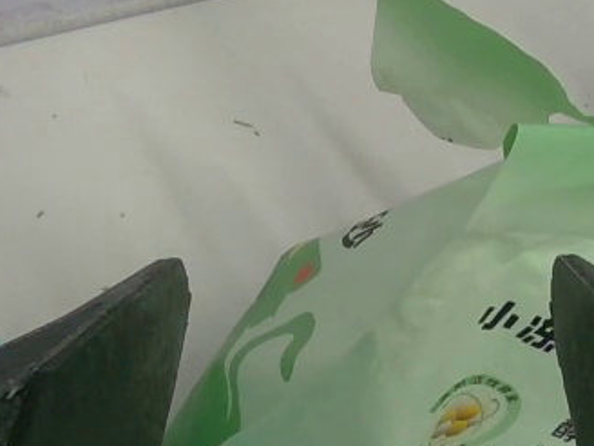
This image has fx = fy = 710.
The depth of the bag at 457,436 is 26.4 cm.
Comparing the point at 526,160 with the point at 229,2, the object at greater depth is the point at 229,2.
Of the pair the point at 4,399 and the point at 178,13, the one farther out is the point at 178,13.
